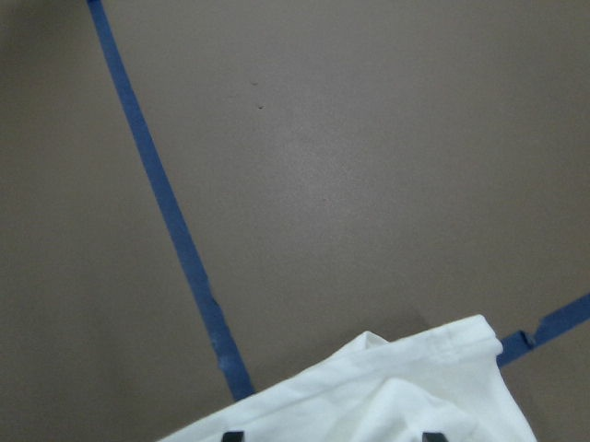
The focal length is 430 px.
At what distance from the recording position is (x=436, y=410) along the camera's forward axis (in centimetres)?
16.6

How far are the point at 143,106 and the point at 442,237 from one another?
20.0 centimetres

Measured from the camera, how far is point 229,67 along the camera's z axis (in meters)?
0.288

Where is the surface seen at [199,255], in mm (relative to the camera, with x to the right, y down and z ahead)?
(-50, 19, 223)

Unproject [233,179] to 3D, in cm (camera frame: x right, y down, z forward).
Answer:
(-3.6, -2.3, 24.5)

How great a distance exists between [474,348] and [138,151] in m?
0.210

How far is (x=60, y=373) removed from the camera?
0.643ft

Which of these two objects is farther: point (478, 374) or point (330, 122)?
point (330, 122)

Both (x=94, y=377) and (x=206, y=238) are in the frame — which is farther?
(x=206, y=238)

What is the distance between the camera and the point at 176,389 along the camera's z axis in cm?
19.1

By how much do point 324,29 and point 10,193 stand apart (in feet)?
0.744

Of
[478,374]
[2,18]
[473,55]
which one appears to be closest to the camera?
[478,374]

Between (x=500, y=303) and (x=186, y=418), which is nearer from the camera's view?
(x=186, y=418)

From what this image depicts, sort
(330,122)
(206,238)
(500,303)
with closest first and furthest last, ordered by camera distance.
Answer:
(500,303)
(206,238)
(330,122)

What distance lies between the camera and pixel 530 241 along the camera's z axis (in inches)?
8.65

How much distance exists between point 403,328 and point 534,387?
0.059 metres

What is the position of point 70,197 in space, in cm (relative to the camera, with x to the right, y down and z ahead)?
(-12.8, -1.3, 24.2)

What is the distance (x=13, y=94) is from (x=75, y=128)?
5.8cm

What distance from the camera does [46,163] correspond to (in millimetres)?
254

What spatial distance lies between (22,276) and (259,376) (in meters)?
0.134

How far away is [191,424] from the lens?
0.599ft

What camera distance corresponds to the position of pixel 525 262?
21.4 cm

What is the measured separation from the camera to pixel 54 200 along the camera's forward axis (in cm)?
24.2
